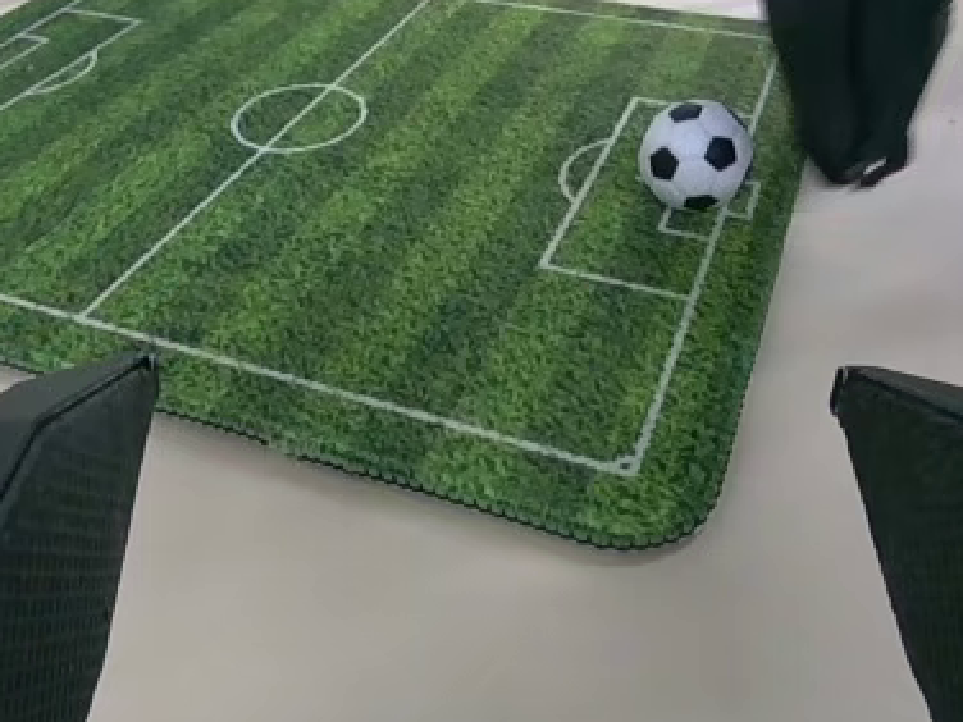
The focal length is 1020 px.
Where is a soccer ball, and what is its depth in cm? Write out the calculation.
Position in the image: (695, 144)
Edge pixels: (639, 154), (751, 154)
Size in the image = 751 - 639 = 112 px
Physical size ≈ 2.2 cm
Distance = focal length × physical size / size in the image = 1020 × 2.2 / 112 = 20.0 cm
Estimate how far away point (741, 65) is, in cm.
26.1
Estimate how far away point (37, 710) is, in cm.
7.2
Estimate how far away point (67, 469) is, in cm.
7.9
